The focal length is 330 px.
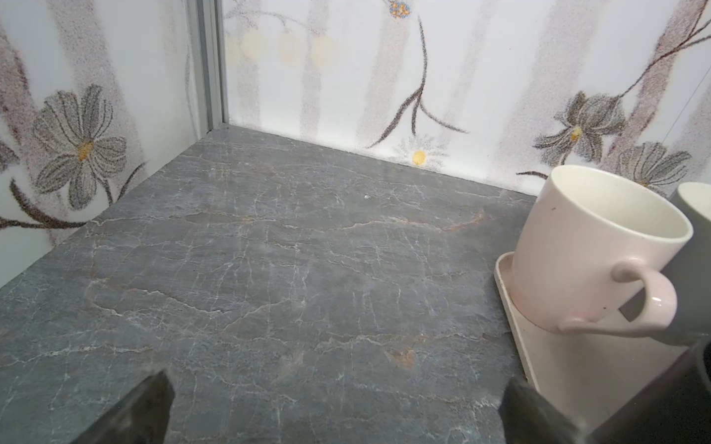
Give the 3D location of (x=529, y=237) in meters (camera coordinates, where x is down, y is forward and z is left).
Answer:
(0.010, 0.264, -0.131)

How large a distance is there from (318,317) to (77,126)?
0.899ft

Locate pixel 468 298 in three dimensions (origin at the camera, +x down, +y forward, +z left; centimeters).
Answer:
(5.6, 27.9, -9.0)

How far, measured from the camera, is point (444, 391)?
0.712 feet

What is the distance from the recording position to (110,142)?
31.8 centimetres

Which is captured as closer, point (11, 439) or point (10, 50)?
point (11, 439)

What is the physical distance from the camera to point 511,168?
0.468 meters

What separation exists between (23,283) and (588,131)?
1.908 ft

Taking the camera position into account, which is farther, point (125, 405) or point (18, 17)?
point (18, 17)

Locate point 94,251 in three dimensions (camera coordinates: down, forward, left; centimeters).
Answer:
(2.2, 25.0, 20.7)

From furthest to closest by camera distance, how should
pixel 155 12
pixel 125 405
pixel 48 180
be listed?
pixel 155 12, pixel 48 180, pixel 125 405

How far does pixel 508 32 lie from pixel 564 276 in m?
0.288

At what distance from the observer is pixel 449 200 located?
1.272 ft

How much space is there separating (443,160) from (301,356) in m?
0.345

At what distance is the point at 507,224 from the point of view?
1.208ft

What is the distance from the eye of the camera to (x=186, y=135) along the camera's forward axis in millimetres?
421

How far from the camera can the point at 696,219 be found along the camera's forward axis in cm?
23.6

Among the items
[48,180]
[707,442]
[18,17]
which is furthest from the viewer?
[48,180]

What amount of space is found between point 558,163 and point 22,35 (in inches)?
22.36

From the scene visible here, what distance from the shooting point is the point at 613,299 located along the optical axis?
0.715 feet

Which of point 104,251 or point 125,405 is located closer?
point 125,405

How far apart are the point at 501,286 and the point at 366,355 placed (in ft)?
0.426

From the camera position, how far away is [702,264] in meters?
0.238
